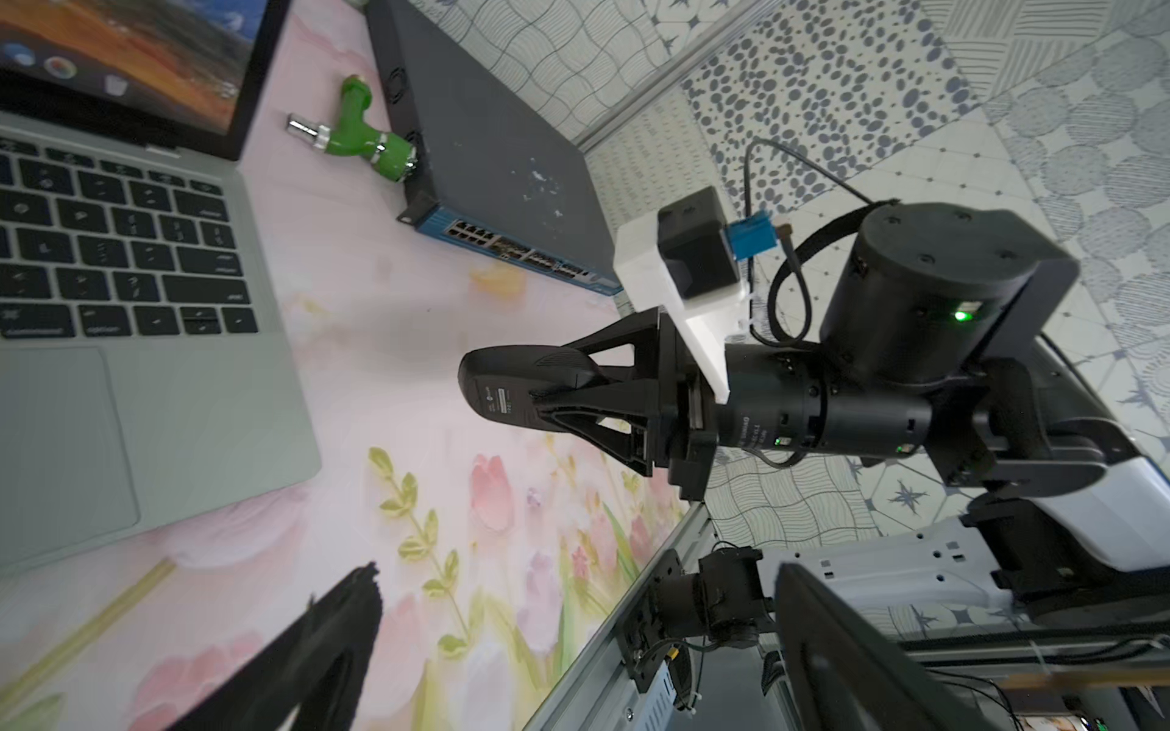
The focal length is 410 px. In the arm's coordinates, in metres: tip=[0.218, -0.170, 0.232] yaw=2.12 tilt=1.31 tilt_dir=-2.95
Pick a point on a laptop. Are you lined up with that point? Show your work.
Laptop: at (156, 415)
Going straight down, the gripper lands at: (221, 650)
Offset right in the picture ≈ -0.074 m
Offset up in the picture ≈ 0.091 m
Picture right, in the arm's axes = (cos(yaw), sin(yaw)) = (cos(2.12), sin(2.12)) = (-0.522, 0.853)
Picture up, in the arm's axes = (-sin(yaw), cos(yaw)) = (-0.853, -0.522)
Move = offset right × picture right + offset up × picture up = -0.074 × (-0.522, 0.853) + 0.091 × (-0.853, -0.522) = (-0.039, -0.111) m
New position = tip + move = (0.218, -0.170) + (-0.039, -0.111) = (0.179, -0.281) m
Distance to move = √((-0.039)² + (-0.111)²) = 0.118 m
Lined up (within 0.02 m)? 0.118 ≥ 0.02, so no
